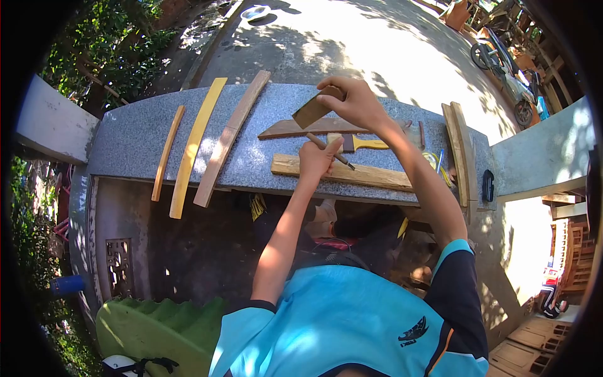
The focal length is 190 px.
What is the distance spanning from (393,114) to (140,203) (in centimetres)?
148.2

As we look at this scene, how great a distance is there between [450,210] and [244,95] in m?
0.524

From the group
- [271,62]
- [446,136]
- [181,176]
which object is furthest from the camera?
[271,62]

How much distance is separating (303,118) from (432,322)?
0.385 meters

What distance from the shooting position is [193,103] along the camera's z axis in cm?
47.1

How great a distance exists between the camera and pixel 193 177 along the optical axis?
438 mm

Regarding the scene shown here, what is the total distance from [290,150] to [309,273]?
28.4cm

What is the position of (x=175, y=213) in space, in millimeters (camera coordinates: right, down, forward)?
(-337, 49, 419)

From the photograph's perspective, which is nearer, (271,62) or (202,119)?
(202,119)

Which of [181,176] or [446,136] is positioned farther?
[446,136]

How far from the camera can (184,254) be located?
102.7 centimetres

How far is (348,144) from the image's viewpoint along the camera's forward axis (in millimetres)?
455

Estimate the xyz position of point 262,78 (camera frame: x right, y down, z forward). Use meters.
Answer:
(-0.121, -0.327, 0.461)

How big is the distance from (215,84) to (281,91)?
214 mm

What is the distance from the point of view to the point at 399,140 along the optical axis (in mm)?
238

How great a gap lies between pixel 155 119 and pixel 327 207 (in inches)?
31.32

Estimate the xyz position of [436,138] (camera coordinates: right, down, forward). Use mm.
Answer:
(407, -173, 481)

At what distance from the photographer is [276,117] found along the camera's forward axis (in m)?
0.468

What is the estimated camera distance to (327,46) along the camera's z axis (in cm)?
162.0

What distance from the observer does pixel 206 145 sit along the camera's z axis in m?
0.453

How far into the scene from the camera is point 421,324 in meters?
0.166

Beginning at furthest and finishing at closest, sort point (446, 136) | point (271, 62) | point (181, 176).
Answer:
1. point (271, 62)
2. point (446, 136)
3. point (181, 176)
